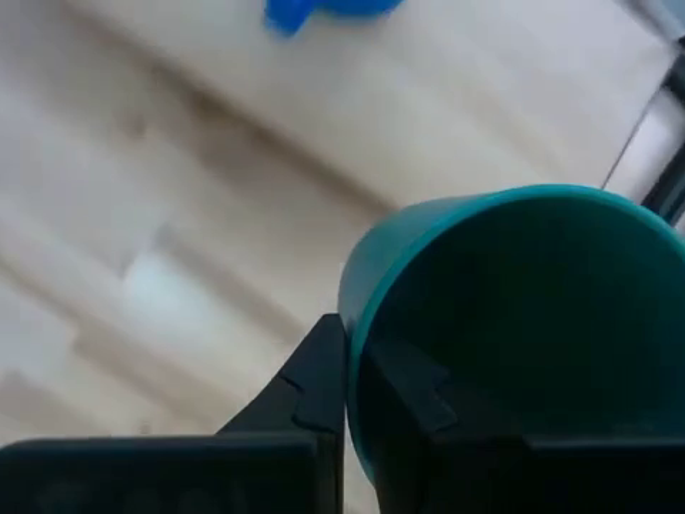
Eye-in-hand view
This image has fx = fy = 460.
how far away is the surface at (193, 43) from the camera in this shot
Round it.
25 centimetres
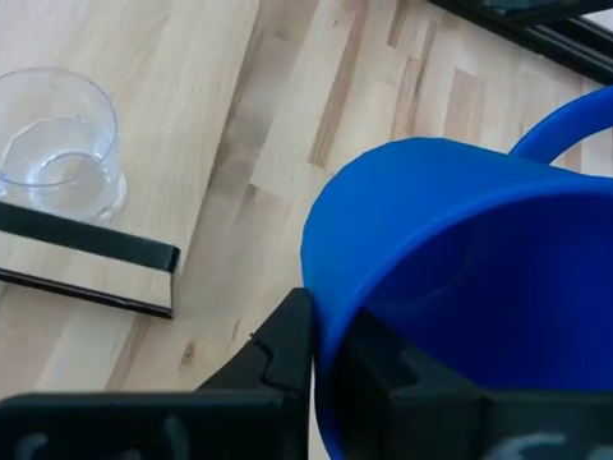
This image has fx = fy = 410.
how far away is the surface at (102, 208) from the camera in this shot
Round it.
28 centimetres
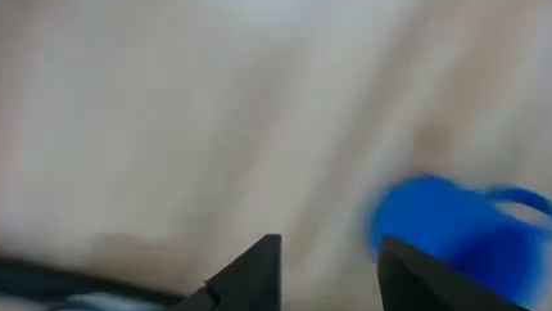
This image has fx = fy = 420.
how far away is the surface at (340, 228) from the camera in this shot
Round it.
31 centimetres
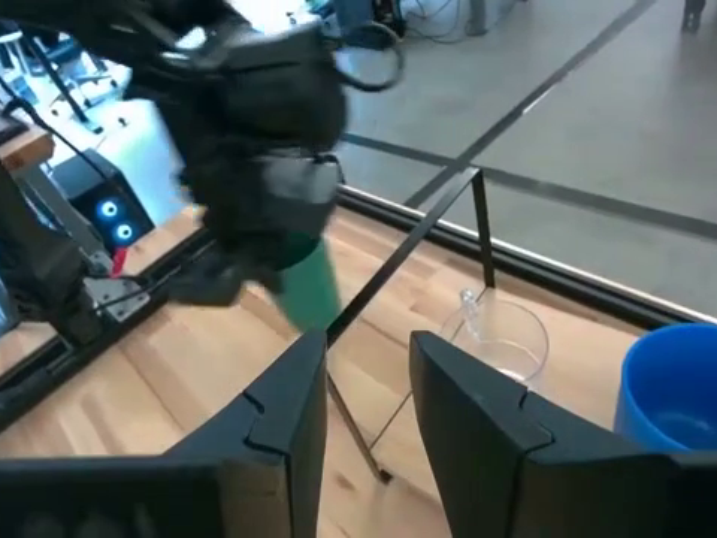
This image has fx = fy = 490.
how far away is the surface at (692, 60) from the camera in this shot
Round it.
237 centimetres
